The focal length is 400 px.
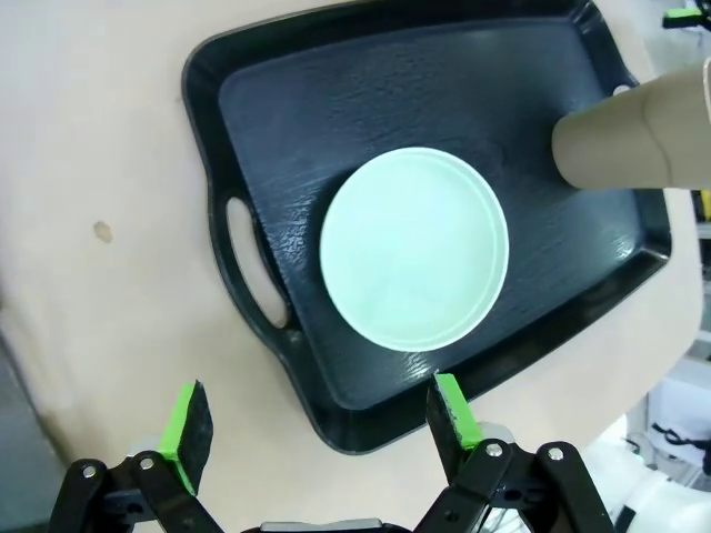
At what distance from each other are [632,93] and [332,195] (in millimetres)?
223

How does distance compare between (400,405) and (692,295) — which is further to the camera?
(692,295)

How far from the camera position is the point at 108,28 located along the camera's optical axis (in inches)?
8.24

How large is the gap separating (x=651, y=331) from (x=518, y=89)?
0.999 ft

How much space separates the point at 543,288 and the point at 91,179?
0.35m

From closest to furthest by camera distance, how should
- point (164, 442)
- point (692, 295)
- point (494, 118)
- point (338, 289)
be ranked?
point (164, 442) → point (338, 289) → point (494, 118) → point (692, 295)

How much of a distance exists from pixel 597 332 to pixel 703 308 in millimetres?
254

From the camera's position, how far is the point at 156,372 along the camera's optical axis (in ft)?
0.79

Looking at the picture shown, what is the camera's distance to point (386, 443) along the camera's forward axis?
9.97 inches

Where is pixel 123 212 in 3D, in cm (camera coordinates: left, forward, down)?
(14.8, 22.8, -3.8)

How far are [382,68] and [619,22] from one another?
328mm

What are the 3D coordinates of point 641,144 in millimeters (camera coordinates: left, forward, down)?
(-189, 209, -84)

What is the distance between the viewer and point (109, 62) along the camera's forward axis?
214mm

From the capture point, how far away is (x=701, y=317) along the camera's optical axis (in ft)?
1.31

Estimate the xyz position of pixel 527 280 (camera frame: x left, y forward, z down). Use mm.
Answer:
(-138, 302, 6)

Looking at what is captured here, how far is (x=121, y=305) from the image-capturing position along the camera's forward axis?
23.2 centimetres

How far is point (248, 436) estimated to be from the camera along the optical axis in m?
0.26

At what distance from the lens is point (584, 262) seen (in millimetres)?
319

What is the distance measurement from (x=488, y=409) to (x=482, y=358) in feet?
0.17

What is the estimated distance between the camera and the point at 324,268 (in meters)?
0.21

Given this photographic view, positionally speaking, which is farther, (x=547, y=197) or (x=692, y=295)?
(x=692, y=295)

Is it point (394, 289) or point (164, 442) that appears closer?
point (164, 442)

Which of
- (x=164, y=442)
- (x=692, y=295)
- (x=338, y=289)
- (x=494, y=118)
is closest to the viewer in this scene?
(x=164, y=442)
